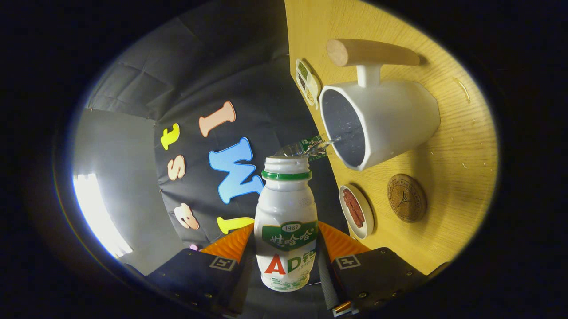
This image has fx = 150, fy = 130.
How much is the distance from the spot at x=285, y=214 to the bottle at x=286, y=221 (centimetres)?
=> 0.6
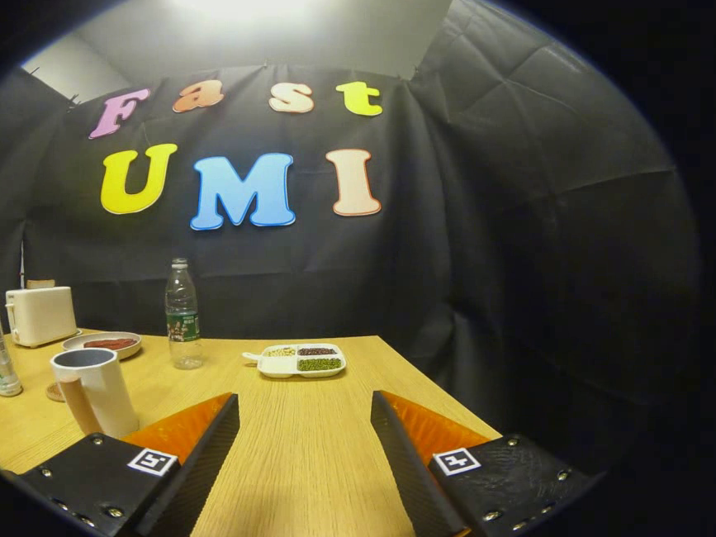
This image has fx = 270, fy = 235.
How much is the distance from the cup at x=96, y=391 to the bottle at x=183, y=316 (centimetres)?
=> 29.7
